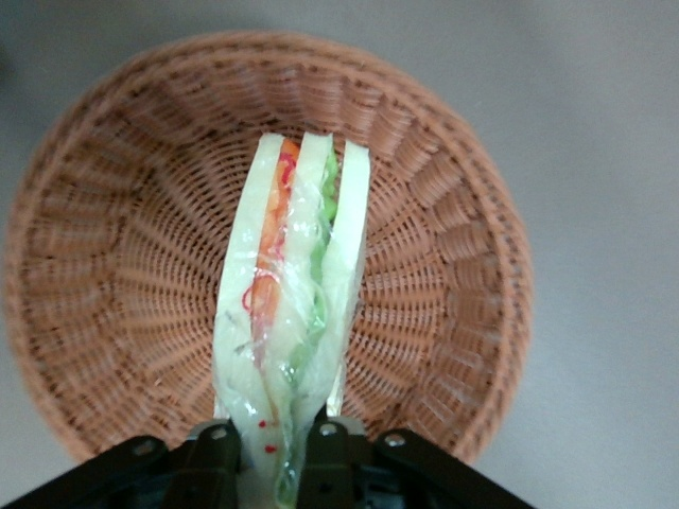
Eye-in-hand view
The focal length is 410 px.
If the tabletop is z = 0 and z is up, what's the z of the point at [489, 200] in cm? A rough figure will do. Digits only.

6

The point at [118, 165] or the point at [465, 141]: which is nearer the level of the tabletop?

point at [118, 165]

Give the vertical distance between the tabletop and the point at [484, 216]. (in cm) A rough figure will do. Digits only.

6

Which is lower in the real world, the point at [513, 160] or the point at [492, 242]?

point at [513, 160]

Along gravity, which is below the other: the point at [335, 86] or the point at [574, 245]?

point at [574, 245]

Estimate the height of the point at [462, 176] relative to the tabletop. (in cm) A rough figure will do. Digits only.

5

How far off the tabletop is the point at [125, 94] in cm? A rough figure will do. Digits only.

5

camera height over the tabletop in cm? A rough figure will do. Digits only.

27

